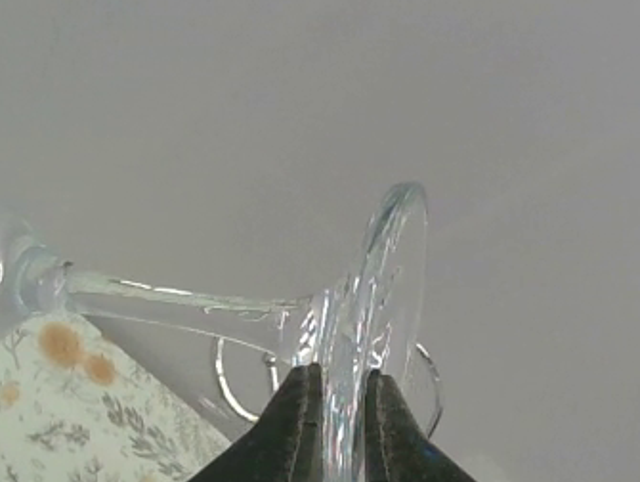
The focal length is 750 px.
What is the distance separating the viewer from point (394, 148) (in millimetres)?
535

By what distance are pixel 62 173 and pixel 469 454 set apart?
1.468ft

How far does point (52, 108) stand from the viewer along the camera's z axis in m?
0.56

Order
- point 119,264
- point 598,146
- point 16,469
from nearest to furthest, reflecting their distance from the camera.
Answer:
1. point 598,146
2. point 16,469
3. point 119,264

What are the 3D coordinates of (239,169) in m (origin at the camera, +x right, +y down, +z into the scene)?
(-0.059, -0.052, 0.567)

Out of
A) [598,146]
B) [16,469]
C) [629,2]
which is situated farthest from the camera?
[16,469]

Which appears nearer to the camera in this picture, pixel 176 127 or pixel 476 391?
pixel 176 127

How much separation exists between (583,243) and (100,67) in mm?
370

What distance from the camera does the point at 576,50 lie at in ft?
1.55

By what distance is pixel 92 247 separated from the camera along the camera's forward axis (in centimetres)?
63.4

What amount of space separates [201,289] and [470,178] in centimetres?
25.0

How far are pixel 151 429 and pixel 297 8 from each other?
0.38 meters

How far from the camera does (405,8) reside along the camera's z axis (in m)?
0.48

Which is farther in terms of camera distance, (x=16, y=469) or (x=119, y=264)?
(x=119, y=264)

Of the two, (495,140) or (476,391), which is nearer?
(495,140)

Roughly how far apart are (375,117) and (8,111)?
0.27m

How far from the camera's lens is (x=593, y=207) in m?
0.53

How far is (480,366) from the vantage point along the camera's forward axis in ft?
2.11

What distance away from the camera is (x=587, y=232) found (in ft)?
1.79

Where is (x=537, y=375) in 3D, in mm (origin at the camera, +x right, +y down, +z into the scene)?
(189, 117, 636)

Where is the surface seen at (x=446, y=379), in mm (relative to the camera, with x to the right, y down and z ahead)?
(113, 124, 659)

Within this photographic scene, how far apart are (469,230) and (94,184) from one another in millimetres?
292

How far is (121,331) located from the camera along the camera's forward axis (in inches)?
26.62
